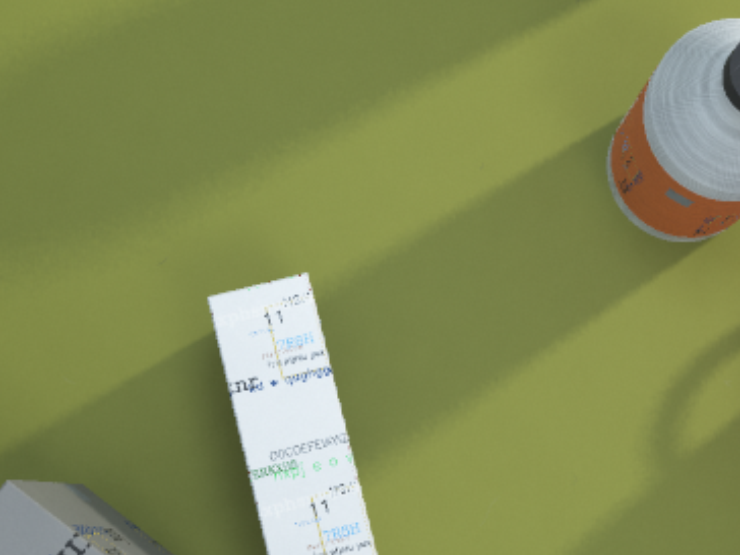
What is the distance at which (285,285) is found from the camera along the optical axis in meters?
0.664

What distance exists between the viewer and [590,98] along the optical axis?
771 mm

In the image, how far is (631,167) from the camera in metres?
0.707

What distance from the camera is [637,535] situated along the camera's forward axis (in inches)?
29.36

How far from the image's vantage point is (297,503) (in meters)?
0.653
